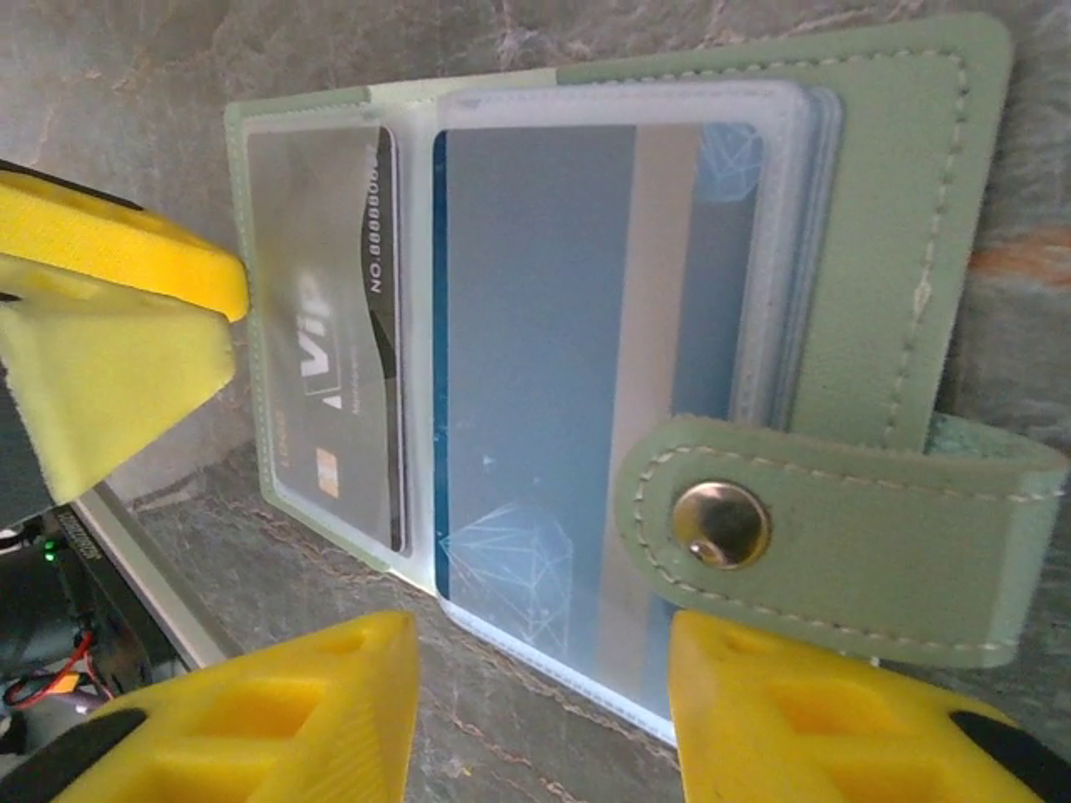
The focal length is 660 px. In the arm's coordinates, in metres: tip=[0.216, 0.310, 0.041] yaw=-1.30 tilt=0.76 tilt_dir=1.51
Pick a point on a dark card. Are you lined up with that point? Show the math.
Dark card: pixel (335, 368)
Where the gripper would land if it went straight down: (599, 606)
Offset right in the picture ≈ -0.072 m
Offset up in the picture ≈ 0.029 m
Picture right, in the arm's axes = (cos(yaw), sin(yaw)) = (cos(-1.30), sin(-1.30)) = (0.267, -0.964)
Picture up, in the arm's axes = (-sin(yaw), cos(yaw)) = (0.964, 0.267)
Move = offset right × picture right + offset up × picture up = -0.072 × (0.267, -0.964) + 0.029 × (0.964, 0.267) = (0.009, 0.077) m
Goal = tip + move = (0.216, 0.310) + (0.009, 0.077) = (0.225, 0.387) m
Length of the move = √(0.009² + 0.077²) = 0.078 m
Lined up (within 0.02 m)? 0.078 ≥ 0.02, so no
